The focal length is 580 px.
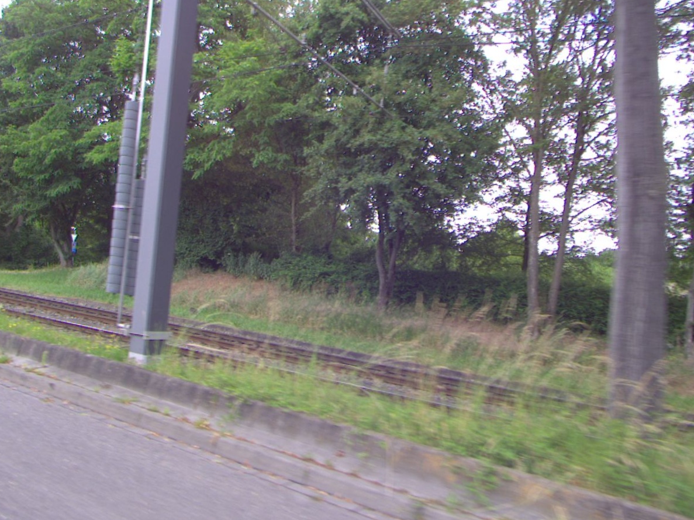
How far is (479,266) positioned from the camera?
2206cm

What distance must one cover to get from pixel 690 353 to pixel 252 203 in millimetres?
19468

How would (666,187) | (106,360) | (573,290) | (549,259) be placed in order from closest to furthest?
(666,187), (106,360), (573,290), (549,259)

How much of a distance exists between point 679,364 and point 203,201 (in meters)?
19.0

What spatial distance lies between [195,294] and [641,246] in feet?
56.9

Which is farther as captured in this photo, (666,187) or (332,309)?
(332,309)

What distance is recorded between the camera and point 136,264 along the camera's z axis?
826 centimetres

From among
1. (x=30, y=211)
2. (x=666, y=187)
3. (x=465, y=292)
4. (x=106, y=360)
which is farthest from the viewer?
(x=30, y=211)

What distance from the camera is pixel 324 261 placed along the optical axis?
22246mm

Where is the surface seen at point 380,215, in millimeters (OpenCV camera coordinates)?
(1090, -1383, 19028)

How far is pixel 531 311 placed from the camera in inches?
648

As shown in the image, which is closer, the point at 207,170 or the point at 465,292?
the point at 465,292

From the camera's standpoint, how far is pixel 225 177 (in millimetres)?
23640

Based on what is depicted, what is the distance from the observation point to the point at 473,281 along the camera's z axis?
19281 millimetres

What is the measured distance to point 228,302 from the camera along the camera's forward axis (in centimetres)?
1979

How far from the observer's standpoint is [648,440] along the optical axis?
4672mm

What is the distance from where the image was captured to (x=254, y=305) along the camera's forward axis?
63.0 ft

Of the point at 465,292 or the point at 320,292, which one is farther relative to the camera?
the point at 320,292

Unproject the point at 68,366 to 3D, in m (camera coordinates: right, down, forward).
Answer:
(-3.37, 1.25, 6.93)

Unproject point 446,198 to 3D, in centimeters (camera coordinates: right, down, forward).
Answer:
(300, -175, 1743)

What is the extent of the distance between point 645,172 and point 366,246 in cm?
1795

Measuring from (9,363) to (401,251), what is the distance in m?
15.9

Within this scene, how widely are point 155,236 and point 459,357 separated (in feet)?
31.7
